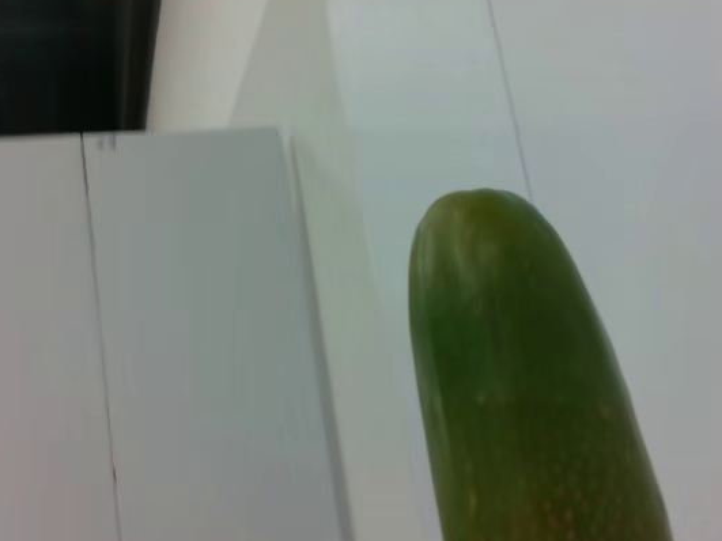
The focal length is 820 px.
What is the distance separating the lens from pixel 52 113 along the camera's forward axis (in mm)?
4621

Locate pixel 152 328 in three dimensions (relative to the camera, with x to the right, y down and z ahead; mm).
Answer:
(-379, 106, 1504)

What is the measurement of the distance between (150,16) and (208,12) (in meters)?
1.137

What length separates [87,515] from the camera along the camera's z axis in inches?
55.39

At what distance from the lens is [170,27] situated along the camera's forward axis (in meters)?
2.997

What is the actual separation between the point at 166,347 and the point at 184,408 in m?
0.116

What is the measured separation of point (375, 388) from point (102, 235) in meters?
0.616

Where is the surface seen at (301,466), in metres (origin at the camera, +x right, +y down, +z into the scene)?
(-0.108, 0.356, 1.481)

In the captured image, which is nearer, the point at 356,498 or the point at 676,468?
the point at 676,468

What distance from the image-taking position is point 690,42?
52.5cm

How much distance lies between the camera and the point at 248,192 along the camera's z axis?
1.597 metres

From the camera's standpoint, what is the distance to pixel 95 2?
3.995 meters

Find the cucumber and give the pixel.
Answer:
(540, 439)

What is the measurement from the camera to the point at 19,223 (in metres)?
1.512

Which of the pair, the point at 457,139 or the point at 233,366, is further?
the point at 233,366

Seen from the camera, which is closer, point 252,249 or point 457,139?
point 457,139

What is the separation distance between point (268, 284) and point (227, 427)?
10.84 inches

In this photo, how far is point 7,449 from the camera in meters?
1.412
